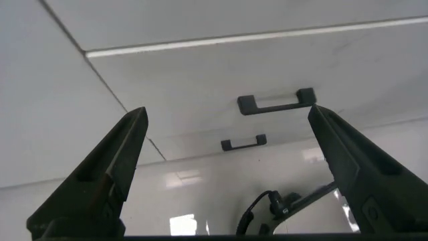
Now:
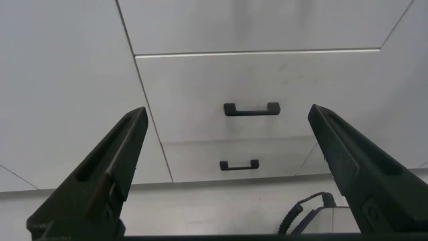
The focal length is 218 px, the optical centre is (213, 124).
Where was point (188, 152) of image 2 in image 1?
[184, 139]
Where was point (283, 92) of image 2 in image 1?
[322, 77]
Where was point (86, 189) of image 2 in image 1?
on the gripper
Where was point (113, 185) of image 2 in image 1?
on the gripper
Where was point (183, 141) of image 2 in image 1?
[179, 133]
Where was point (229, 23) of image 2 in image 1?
out of view
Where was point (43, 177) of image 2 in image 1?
out of view
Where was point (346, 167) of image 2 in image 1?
on the gripper
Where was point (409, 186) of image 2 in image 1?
on the gripper
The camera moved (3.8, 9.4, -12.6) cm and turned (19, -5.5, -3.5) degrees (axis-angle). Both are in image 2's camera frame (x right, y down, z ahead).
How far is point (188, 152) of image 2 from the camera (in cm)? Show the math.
Match in image 1: (184, 139)
Lens distortion: small
Corrected for the turn = (184, 139) rotated by (-19, 5.5, 3.5) degrees = (201, 214)
Shift in y = 214 − 152 = 62 px
Pixels from centre = 214 − 124 = 90 px
Depth = (focal length × move down − pixels from centre × move ahead) ÷ shift = (218 × 9.4 − 90 × (-12.6)) ÷ 62 = (2049.2 − (-1134)) ÷ 62 = 3183.2 ÷ 62 = 51.3 cm
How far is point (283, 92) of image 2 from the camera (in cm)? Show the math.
Match in image 1: (322, 77)
Lens distortion: small
Corrected for the turn = (322, 77) rotated by (-19, 5.5, 3.5) degrees = (349, 157)
Shift in x = 349 − 283 = 66 px
Pixels from centre = 349 − 213 = 136 px
Depth = (focal length × move right − pixels from centre × move ahead) ÷ shift = (218 × 3.8 − 136 × (-12.6)) ÷ 66 = (828.4 − (-1713.6)) ÷ 66 = 2542 ÷ 66 = 38.5 cm
